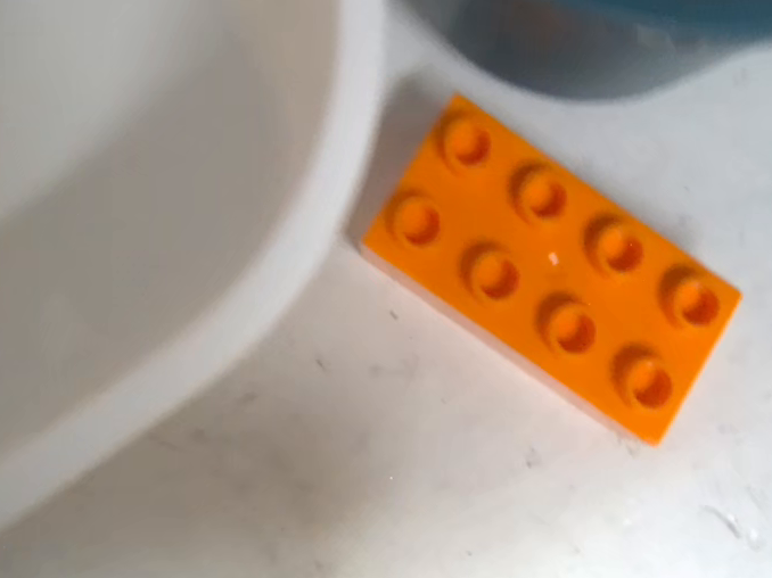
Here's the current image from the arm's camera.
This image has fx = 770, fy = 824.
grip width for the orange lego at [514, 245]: 0.031 meters.
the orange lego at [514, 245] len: 0.063 meters.
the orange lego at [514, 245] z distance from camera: 0.139 meters.
